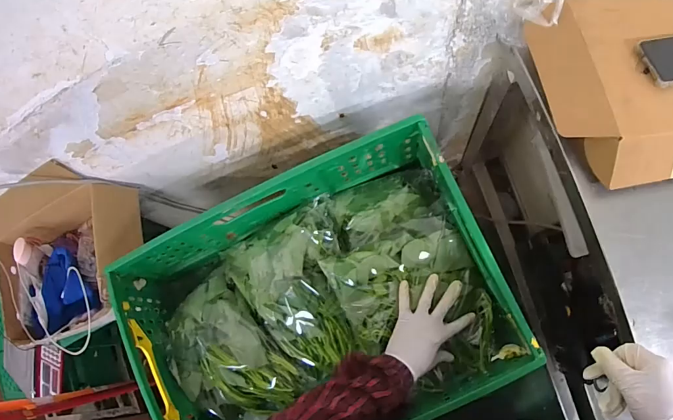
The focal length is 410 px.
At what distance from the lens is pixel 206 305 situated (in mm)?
704

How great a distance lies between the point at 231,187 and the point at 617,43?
2.940 feet

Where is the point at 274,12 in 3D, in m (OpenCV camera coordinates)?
(-0.095, -0.248, 0.476)

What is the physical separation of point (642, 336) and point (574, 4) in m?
0.50

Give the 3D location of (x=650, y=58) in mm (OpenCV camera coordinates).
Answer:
(408, -215, 395)

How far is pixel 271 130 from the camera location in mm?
782

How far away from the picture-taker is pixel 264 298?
68.6 centimetres

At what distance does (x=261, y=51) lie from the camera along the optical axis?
553 mm

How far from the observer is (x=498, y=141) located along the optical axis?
1113 mm

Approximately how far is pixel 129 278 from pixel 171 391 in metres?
0.21

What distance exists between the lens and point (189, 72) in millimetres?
550

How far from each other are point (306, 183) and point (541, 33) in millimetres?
422

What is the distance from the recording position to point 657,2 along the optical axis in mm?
428

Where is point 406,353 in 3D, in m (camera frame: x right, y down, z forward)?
(0.090, 0.202, 0.539)

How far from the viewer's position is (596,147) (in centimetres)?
44.7

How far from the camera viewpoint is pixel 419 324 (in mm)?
569
